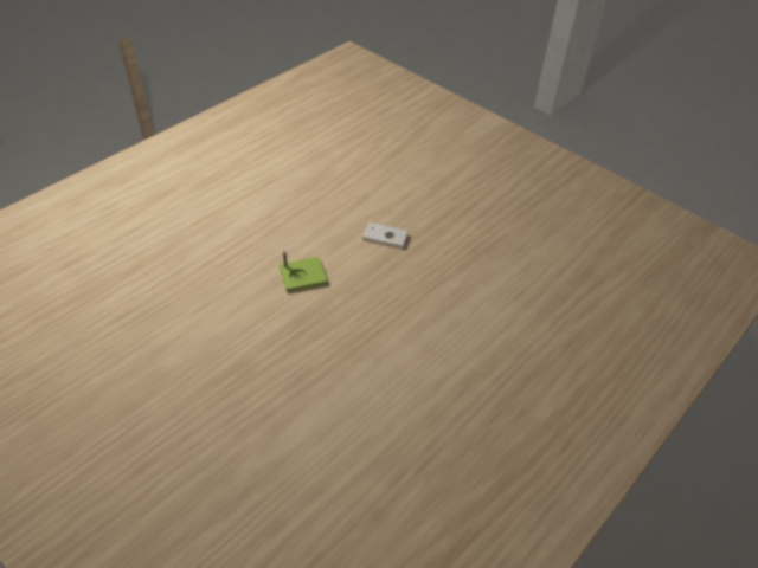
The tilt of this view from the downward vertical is 43 degrees.
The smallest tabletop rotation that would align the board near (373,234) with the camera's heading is 76 degrees.
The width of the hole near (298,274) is 1.2 in.
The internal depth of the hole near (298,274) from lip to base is 0.2 in.
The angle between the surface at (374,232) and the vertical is 88 degrees.
